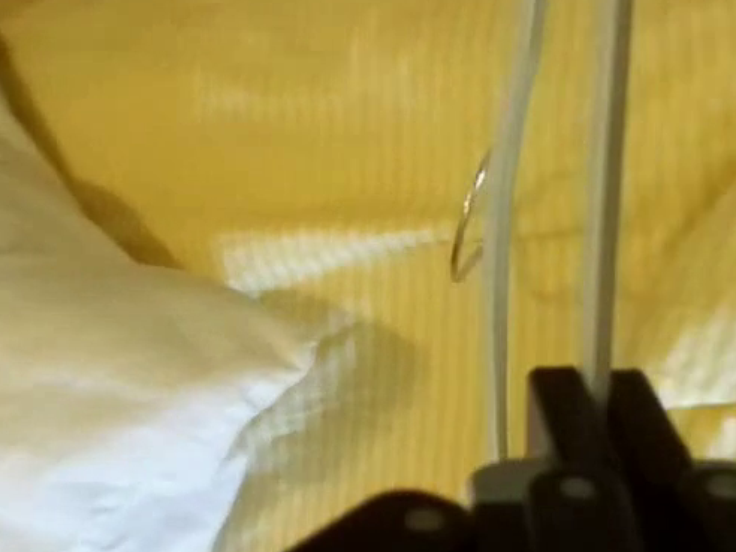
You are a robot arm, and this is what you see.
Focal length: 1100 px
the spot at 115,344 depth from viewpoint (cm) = 37.5
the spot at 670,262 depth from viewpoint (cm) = 37.3
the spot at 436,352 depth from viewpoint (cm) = 43.4
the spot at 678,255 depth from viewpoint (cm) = 37.0
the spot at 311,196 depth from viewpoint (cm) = 46.2
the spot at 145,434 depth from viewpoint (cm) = 37.7
